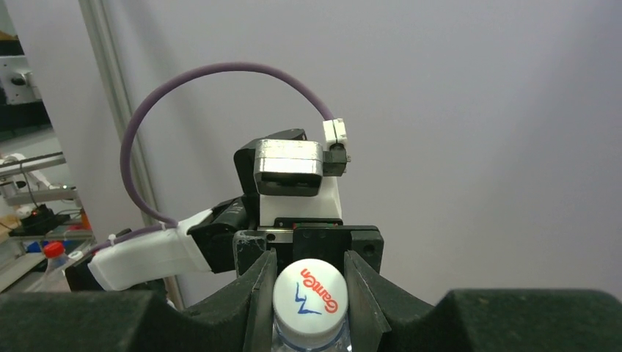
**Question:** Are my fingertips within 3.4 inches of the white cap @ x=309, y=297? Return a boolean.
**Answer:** True

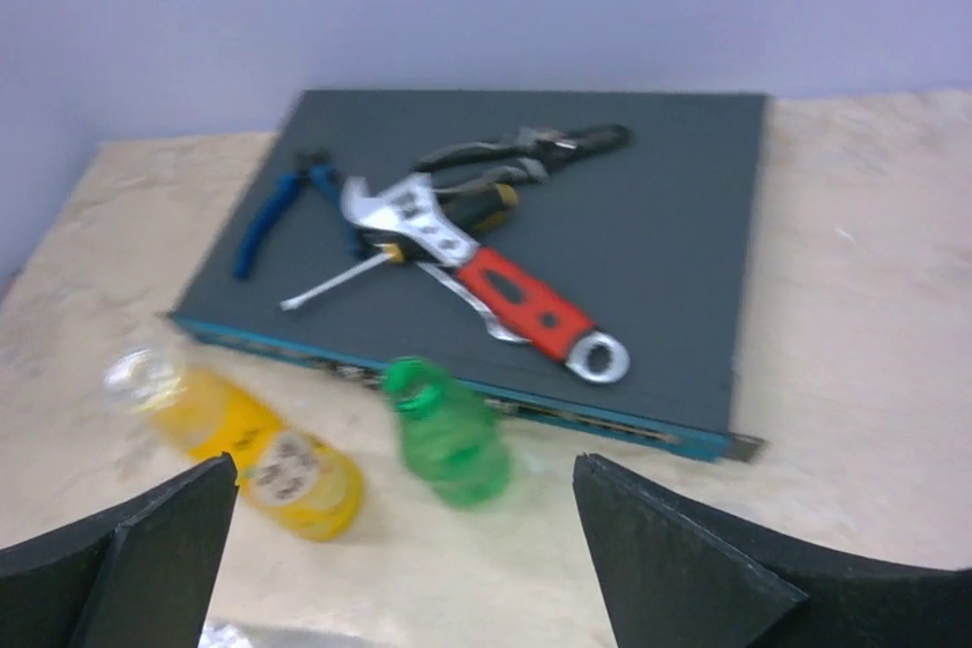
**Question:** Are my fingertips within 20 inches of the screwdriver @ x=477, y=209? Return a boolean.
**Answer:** True

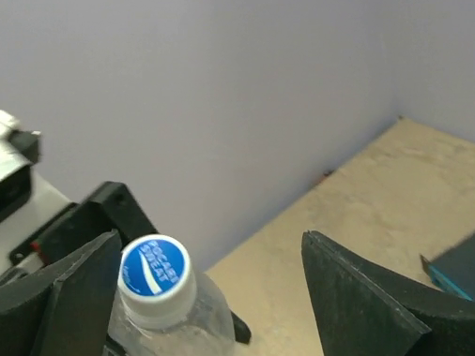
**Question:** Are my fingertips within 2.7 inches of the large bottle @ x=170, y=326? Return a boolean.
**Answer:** True

